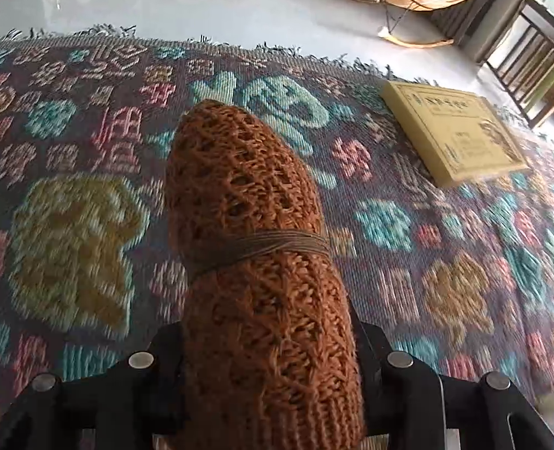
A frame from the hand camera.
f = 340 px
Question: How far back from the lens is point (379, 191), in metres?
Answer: 0.244 metres from the camera.

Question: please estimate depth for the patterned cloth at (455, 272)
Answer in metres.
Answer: The camera is 0.227 metres from the patterned cloth at (455, 272).

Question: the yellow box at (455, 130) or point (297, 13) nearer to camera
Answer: It's the yellow box at (455, 130).

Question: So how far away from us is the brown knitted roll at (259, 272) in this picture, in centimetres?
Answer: The brown knitted roll at (259, 272) sits about 8.2 centimetres away.

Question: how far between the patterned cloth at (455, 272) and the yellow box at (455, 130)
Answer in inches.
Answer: roughly 5.9 inches

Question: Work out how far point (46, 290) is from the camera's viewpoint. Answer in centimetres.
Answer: 14.4 centimetres from the camera.

